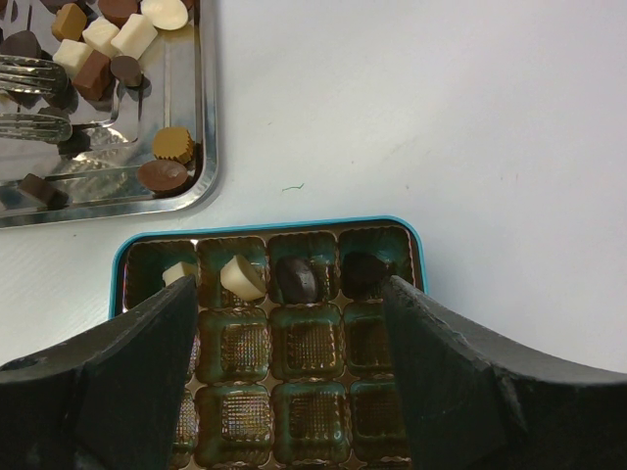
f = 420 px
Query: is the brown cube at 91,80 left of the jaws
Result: yep
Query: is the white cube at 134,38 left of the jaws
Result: yep
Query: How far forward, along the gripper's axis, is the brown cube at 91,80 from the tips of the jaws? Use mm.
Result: 226mm
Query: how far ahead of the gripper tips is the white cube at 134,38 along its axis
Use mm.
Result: 266mm
